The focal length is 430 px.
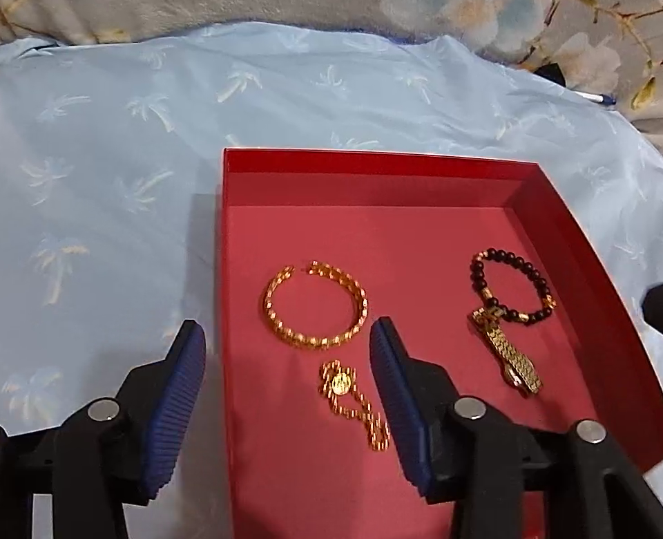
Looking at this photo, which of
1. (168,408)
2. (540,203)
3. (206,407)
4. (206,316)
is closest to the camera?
(168,408)

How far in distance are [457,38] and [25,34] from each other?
53.1 centimetres

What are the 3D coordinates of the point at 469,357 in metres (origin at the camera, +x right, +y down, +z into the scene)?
(0.084, 0.055, 0.246)

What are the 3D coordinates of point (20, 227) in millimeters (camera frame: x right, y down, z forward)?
(-211, -23, 233)

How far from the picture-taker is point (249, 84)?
1.157ft

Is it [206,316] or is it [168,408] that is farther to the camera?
[206,316]

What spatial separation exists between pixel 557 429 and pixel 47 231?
1.147 feet

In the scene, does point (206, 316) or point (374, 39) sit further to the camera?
point (374, 39)

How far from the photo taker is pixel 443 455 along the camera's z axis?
0.247 feet

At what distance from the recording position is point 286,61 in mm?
382

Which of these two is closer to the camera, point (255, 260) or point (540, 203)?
point (255, 260)

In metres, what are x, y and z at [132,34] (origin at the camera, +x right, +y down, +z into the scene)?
(-0.223, -0.264, 0.390)

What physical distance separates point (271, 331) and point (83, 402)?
0.360 feet

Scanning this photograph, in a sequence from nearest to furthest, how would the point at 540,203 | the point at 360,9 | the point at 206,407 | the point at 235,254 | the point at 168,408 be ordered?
the point at 168,408 < the point at 206,407 < the point at 235,254 < the point at 540,203 < the point at 360,9

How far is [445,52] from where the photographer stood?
419mm

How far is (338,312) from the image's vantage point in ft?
0.82

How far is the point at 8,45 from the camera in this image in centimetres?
34.3

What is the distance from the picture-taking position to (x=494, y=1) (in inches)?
15.51

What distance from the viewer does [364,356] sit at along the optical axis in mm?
234

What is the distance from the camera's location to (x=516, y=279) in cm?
29.1

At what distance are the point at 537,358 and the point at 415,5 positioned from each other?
383mm

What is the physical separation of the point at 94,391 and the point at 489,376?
22.1 centimetres

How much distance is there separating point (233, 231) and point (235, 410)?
0.12 metres
